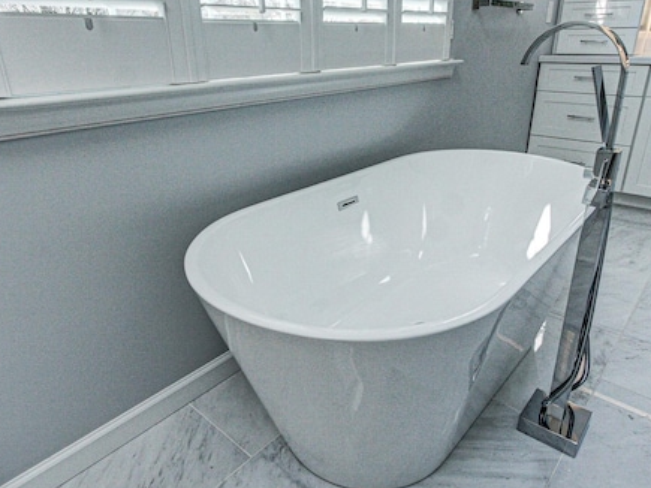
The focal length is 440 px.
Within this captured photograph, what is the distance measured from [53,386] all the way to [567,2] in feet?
11.2

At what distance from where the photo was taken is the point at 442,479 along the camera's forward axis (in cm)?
116

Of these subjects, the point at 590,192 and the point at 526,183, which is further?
the point at 526,183

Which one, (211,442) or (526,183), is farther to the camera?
(526,183)

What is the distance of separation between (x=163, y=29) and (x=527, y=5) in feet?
6.94

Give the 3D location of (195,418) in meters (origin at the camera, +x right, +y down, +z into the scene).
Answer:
(-0.39, 0.53, 1.38)

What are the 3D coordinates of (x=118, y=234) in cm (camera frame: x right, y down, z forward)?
(-53, -3, 114)

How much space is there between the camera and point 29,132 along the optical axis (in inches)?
36.6

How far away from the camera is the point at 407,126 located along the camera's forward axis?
1969 mm

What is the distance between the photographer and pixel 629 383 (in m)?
1.46

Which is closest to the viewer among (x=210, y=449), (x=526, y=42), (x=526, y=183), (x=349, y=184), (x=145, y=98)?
(x=145, y=98)

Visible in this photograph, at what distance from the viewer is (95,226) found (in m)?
1.10

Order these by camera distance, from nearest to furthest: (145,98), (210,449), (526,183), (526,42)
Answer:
(145,98) < (210,449) < (526,183) < (526,42)

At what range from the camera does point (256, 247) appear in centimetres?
129

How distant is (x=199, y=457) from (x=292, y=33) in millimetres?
1261

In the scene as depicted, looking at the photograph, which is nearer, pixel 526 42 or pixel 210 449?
pixel 210 449

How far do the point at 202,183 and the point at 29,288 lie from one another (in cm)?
49

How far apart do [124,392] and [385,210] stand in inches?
41.6

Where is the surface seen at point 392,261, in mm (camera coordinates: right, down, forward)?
(270, 65, 1750)

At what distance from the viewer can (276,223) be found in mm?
1341

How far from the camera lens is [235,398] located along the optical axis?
144cm

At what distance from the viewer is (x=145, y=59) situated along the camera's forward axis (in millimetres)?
1069

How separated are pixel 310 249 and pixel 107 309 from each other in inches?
24.2
